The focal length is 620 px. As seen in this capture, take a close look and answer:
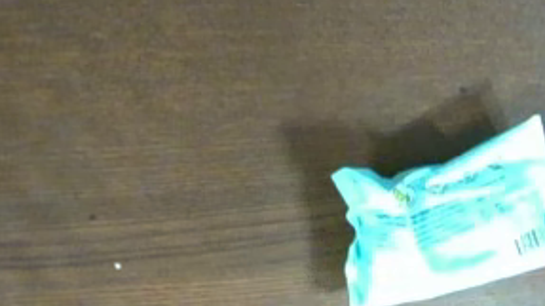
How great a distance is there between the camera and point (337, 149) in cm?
34.1

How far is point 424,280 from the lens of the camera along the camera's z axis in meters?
0.316

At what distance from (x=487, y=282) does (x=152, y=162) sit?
7.89 inches

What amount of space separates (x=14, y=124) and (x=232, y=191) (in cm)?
11.9

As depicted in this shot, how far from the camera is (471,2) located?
0.346m

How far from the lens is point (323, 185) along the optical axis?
1.122ft

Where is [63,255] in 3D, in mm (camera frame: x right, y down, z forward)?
(-109, 53, 325)

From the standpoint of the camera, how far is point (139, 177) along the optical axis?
327mm

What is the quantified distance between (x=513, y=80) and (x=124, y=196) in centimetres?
22.7

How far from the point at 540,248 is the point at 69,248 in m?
0.247

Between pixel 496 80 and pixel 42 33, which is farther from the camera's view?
pixel 496 80

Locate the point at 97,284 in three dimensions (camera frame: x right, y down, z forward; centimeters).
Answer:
(-9.2, 6.8, 32.9)

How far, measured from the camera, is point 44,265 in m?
0.324

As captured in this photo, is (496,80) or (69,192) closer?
(69,192)

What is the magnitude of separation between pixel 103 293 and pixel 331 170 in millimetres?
138

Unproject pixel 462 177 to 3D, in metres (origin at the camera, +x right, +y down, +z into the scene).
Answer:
(0.100, 0.013, 0.328)

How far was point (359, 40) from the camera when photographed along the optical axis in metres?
0.338

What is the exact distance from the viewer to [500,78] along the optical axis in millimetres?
352

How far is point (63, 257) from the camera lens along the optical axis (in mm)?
325

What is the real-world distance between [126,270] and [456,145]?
0.194 m
